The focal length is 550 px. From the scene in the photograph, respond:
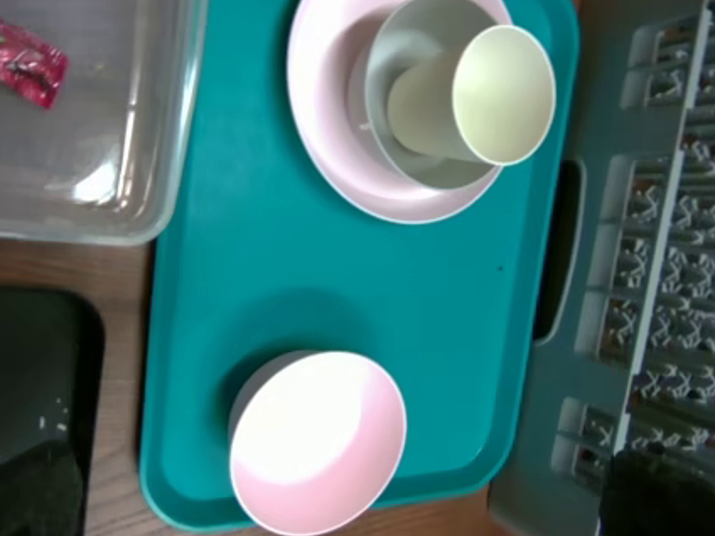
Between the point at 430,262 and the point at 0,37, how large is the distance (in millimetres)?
295

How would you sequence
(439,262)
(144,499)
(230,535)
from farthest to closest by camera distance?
(439,262) → (230,535) → (144,499)

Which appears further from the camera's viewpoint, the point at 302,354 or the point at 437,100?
the point at 302,354

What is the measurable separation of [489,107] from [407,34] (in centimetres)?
9.2

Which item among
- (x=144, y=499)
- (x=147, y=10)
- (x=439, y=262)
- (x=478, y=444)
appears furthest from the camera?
(x=478, y=444)

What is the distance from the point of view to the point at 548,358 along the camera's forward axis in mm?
449

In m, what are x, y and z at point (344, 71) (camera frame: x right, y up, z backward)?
(-0.008, 0.128, -0.359)

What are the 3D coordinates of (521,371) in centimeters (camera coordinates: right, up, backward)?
(13.6, -8.6, -45.8)

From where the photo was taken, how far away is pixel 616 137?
424 millimetres

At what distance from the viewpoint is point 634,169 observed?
0.411 m

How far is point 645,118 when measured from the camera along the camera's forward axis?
407mm

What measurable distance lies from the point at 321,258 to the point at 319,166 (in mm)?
67

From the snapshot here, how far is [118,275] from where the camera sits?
1.035 ft

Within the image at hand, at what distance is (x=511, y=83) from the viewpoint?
12.36 inches

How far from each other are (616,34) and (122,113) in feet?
1.214

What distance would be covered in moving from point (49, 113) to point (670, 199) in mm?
397

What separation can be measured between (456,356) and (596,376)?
10.5 cm

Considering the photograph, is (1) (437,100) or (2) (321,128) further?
(2) (321,128)

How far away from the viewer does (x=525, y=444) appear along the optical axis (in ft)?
1.504

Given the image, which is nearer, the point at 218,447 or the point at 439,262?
the point at 218,447

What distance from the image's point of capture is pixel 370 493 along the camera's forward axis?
36.3 centimetres

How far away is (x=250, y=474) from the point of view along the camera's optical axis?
33.9 cm

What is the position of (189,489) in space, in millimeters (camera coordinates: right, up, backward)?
(-109, -144, -349)
